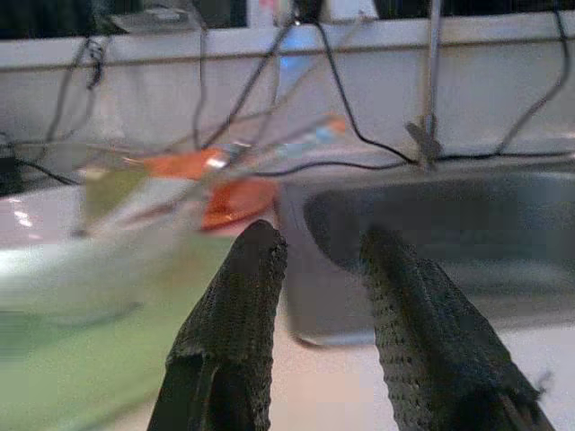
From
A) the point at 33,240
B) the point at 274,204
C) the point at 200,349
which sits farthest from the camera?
the point at 274,204

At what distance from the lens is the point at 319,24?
54.6 cm

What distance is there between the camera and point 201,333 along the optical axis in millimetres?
63

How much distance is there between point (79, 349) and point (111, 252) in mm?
58

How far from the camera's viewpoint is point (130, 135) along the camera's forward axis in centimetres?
60.0

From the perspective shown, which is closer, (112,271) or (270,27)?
(112,271)

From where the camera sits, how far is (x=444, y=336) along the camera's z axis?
61 millimetres

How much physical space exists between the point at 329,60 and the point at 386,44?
105 mm

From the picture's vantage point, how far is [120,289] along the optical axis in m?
0.211

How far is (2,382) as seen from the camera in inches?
6.85

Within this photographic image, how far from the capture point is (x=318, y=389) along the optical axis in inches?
6.67

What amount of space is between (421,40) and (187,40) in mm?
368

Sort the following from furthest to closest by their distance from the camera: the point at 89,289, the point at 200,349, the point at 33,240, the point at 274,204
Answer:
the point at 274,204
the point at 33,240
the point at 89,289
the point at 200,349

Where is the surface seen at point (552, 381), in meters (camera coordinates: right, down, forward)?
(0.119, 0.074, 0.165)

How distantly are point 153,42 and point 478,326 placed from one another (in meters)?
0.613

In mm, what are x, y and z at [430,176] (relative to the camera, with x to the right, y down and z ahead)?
(223, -65, 577)

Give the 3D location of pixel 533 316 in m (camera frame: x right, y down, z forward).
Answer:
(0.139, 0.057, 0.207)

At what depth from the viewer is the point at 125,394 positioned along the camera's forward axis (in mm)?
162

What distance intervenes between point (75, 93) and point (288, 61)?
34.2 cm

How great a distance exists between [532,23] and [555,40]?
58mm

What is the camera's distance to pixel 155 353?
187mm

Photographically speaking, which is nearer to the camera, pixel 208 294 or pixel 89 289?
pixel 208 294

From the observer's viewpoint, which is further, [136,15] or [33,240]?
[136,15]
